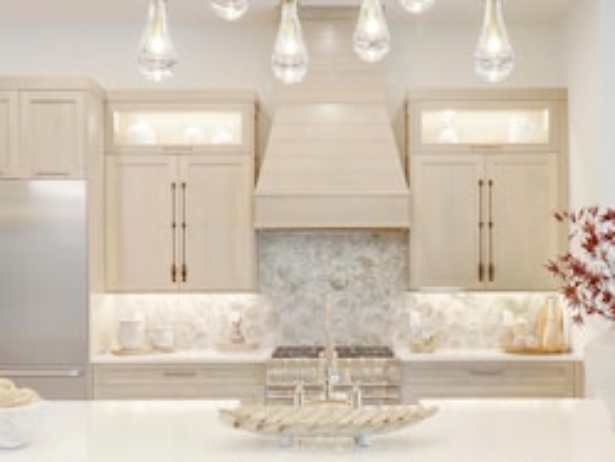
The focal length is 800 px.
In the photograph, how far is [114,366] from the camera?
4809 mm

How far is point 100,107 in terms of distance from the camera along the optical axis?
515cm

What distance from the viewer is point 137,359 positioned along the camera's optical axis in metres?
4.82

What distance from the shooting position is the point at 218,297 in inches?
214

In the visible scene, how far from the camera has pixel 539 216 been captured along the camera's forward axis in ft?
16.5

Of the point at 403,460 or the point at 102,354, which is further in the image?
the point at 102,354

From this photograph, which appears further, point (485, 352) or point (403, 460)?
point (485, 352)

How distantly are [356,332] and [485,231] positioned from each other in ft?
3.54

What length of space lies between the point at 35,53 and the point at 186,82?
1.04 metres

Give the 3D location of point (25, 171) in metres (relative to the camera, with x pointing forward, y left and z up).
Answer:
(4.96, 1.70, 0.34)

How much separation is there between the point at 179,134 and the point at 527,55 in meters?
2.37

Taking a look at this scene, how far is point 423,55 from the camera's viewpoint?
5.43 m

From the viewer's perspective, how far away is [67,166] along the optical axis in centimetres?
494

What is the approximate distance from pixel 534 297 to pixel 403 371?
1.19 m

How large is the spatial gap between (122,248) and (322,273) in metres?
1.30

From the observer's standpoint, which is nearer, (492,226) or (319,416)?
(319,416)

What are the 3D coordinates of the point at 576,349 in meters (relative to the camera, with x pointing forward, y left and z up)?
(4.85, -1.65, -0.73)

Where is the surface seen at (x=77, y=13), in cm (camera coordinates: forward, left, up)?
(535, 147, 138)

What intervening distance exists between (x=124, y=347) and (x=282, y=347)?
1005 mm

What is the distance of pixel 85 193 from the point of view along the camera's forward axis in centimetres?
493

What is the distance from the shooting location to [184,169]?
512cm
